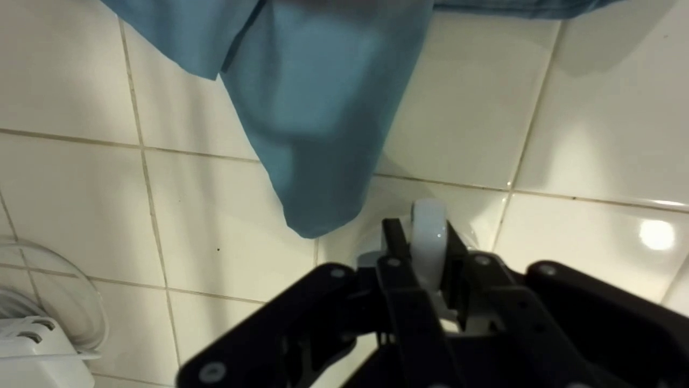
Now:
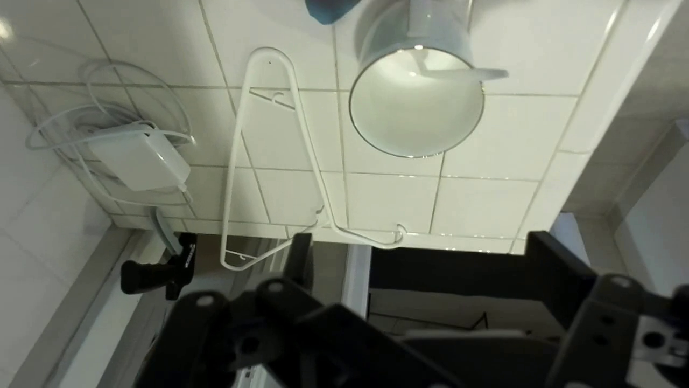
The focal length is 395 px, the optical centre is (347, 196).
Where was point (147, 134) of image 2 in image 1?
[37, 341]
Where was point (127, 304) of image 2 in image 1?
out of view
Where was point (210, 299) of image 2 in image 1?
on the gripper
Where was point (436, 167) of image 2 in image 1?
out of view
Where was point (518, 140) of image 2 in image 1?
out of view
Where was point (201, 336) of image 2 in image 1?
on the gripper
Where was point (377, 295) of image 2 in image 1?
out of view
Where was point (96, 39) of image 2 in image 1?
[4, 213]
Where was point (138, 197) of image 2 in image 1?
out of view
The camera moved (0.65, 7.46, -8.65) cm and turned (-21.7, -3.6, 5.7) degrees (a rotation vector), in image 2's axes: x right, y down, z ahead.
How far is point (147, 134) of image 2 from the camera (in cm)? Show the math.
Same point in image 1: (37, 341)
Lens distortion: small
Without the rotation = (37, 341) rotated by (21.7, 3.6, -5.7) degrees = (102, 208)
Shift in y = 208 - 134 = 74 px
Pixels from centre = 208 - 196 = 12 px
Depth = (focal length · move down - pixels from centre · move ahead) / shift = (395 · 7.46 - 12 · (-8.65)) / 74 = (2946.7 - (-103.8)) / 74 = 3050.5 / 74 = 41.2 cm
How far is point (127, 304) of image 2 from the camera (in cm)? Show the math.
Same point in image 1: out of view, so can't triangulate
Depth ≈ 58.5 cm
